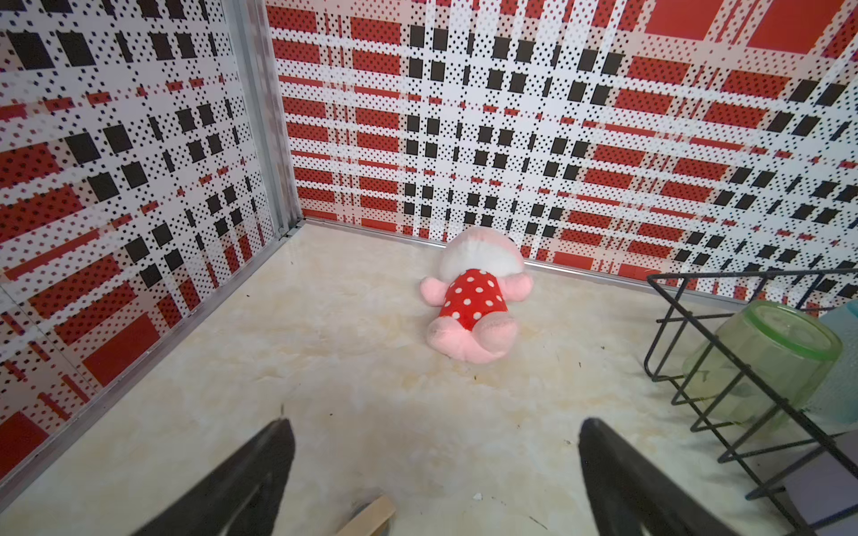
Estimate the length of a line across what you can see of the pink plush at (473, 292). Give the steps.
Physical span ≈ 15.9 cm
Endpoints: (452, 357), (494, 230)
Span in pixels = √((494 - 452)² + (357 - 230)²) = 134 px
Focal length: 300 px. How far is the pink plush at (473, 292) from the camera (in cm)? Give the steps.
Distance = focal length × physical span / span in pixels = 300 × 15.9 / 134 = 35.6 cm
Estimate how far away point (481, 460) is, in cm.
26.2
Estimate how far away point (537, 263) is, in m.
0.543
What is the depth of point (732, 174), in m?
0.430
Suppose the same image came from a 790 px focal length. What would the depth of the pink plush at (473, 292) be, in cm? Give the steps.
Distance = focal length × physical span / span in pixels = 790 × 15.9 / 134 = 93.7 cm
